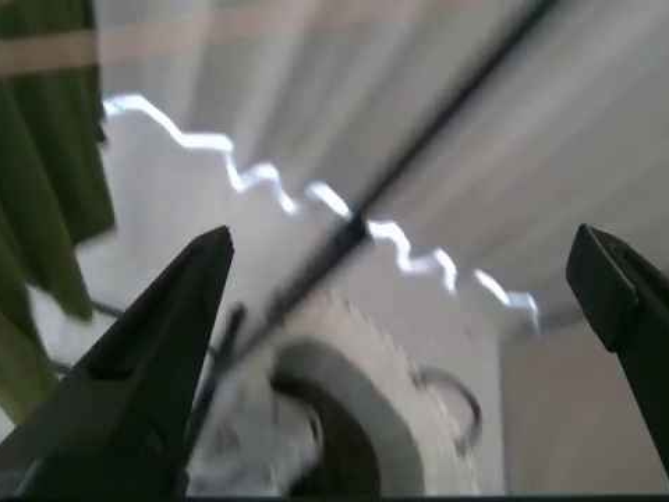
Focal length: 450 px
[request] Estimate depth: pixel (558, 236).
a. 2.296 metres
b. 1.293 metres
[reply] b.
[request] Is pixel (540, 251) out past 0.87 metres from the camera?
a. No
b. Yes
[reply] b.
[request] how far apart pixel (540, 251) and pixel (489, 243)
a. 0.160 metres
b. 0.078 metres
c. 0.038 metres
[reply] a.
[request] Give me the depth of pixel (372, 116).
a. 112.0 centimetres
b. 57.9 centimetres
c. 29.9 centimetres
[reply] a.
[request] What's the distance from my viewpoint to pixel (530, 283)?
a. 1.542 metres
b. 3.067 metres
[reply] a.
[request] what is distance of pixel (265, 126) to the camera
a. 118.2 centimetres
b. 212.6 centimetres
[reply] a.
